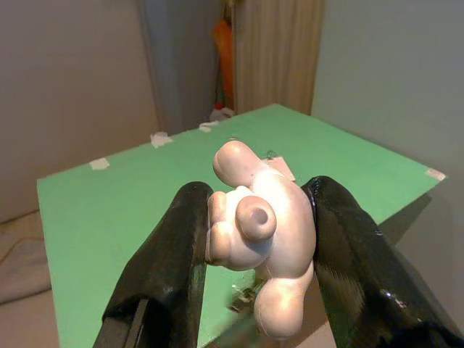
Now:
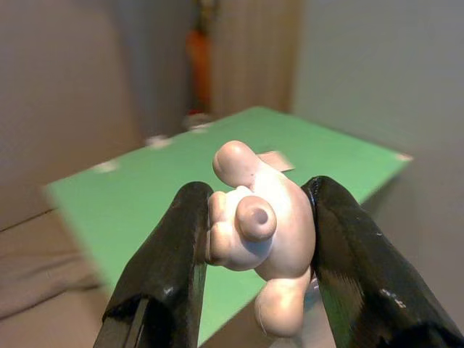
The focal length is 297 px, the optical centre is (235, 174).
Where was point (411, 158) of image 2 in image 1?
[442, 173]
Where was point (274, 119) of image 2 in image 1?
[290, 119]
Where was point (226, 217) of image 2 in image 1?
moved
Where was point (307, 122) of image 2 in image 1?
[326, 124]
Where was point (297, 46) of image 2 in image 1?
[319, 37]
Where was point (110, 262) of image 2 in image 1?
[73, 269]
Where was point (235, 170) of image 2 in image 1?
moved
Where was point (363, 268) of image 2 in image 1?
on the gripper
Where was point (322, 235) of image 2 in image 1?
on the gripper
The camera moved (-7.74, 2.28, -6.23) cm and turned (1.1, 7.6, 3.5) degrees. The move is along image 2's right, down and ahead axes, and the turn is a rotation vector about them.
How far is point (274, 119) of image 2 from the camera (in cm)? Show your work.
In image 1: (290, 119)
Lens distortion: small
Corrected for the turn = (290, 119) rotated by (-1.1, -7.6, -3.5) degrees = (247, 124)
Shift in x = 247 − 274 = -27 px
Pixels from centre = 247 − 235 = 12 px
Depth = (focal length × move right − pixels from centre × move ahead) / shift = (297 × (-7.74) − 12 × (-6.23)) / (-27) = (-2298.78 − (-74.76)) / (-27) = -2224.02 / (-27) = 82.4 cm
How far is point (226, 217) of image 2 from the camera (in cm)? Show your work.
In image 1: it moved, so can't triangulate
Depth ≈ 8.2 cm
